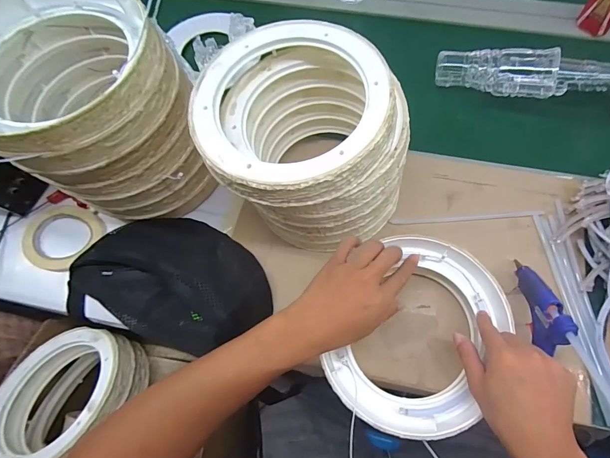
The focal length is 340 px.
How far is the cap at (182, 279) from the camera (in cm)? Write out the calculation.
Endpoints: (81, 254), (271, 315)
Real size ≈ 25.7 cm
Size in pixels = √((271 − 81)² + (315 − 254)²) = 200 px
Distance from the camera = focal length × real size / size in pixels = 340 × 25.7 / 200 = 43.7 cm
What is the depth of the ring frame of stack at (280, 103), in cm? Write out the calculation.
Endpoints: (189, 104), (391, 104)
Real size ≈ 20.3 cm
Size in pixels = 391 − 189 = 202 px
Distance from the camera = focal length × real size / size in pixels = 340 × 20.3 / 202 = 34.2 cm
